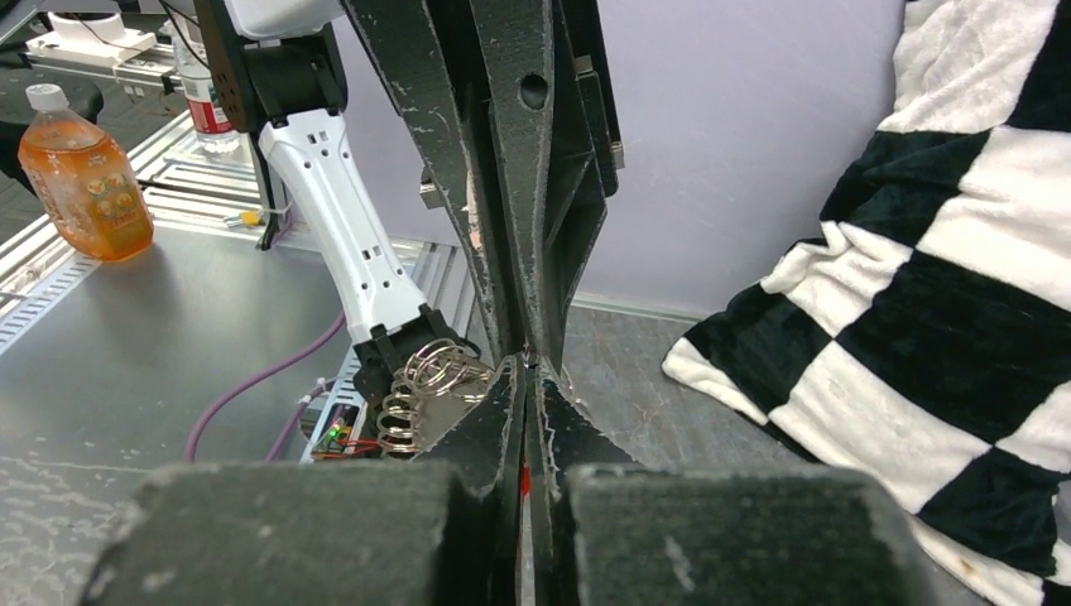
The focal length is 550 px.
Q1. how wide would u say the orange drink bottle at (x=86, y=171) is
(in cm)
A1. 10.3 cm

